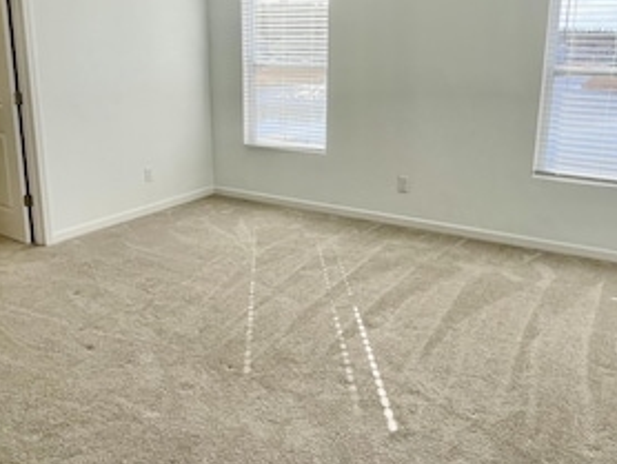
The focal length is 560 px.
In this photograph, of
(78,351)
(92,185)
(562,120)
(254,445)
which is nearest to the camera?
(254,445)

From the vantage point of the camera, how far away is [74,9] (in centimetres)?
409

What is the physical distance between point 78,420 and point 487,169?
126 inches

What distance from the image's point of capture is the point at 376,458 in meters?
2.17

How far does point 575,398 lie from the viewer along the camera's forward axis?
99.1 inches

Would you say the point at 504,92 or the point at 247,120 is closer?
the point at 504,92

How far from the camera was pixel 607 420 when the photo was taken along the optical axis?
7.76ft

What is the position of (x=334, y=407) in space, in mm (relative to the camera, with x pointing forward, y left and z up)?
(2463, -110, -719)

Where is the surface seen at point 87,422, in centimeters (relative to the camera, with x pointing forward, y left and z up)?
(237, 89, -75)

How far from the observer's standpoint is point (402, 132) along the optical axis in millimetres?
4513

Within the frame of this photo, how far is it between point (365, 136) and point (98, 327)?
8.62 ft

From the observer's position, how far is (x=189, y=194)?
218 inches

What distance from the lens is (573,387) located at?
8.52 feet

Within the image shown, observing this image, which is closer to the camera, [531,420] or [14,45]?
[531,420]

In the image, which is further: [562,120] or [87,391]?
[562,120]

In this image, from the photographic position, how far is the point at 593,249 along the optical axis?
159 inches

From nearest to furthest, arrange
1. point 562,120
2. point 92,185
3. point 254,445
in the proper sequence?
1. point 254,445
2. point 562,120
3. point 92,185

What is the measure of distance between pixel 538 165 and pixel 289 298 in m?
2.09

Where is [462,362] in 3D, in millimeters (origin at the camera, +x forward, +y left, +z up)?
(2783, -746, -610)

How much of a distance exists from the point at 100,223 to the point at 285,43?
2220 millimetres

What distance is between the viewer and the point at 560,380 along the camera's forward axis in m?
2.64

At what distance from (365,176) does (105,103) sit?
2.23 meters

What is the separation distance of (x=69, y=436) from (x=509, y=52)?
355cm
